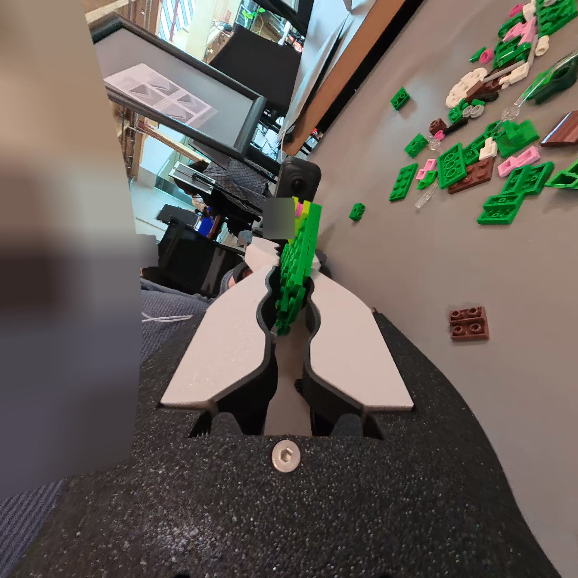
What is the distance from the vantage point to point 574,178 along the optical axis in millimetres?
109

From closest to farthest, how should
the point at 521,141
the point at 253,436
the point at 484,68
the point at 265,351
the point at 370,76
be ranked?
1. the point at 253,436
2. the point at 265,351
3. the point at 521,141
4. the point at 484,68
5. the point at 370,76

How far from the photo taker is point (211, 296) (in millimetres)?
1758

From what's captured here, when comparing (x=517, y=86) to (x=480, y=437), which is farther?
(x=517, y=86)

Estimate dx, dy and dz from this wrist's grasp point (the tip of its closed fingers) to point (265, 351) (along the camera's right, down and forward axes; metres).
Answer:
(-0.008, 0.030, -0.066)

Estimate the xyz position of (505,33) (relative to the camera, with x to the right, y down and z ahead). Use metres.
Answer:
(0.158, -0.186, 0.177)

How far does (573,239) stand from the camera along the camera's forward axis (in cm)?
10.7

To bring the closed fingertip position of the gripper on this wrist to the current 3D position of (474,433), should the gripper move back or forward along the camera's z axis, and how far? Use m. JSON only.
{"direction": "back", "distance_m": 0.086}

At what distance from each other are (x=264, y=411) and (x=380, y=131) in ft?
1.138

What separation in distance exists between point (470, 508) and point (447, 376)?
0.101 m

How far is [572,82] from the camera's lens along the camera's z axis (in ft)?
0.423

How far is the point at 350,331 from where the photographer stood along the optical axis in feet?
0.280

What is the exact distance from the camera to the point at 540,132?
0.444 feet

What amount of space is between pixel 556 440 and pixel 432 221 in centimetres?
13.4

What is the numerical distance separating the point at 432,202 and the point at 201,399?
0.652 feet

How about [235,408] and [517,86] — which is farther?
[517,86]

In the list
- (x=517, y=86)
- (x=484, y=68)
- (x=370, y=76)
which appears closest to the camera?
(x=517, y=86)

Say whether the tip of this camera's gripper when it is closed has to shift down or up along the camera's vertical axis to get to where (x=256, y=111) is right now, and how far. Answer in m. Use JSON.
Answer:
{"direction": "up", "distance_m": 0.357}

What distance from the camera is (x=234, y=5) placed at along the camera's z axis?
4.630 m

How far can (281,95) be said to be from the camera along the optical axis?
735 millimetres

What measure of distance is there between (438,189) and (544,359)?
13.1 cm

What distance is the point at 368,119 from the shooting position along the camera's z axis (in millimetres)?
325

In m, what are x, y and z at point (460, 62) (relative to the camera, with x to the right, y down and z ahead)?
(0.150, -0.198, 0.212)

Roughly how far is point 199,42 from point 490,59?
6.947 metres

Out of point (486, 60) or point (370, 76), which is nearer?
point (486, 60)

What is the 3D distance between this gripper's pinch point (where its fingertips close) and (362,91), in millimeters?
394

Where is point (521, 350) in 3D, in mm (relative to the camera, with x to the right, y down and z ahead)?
(103, 27, 108)
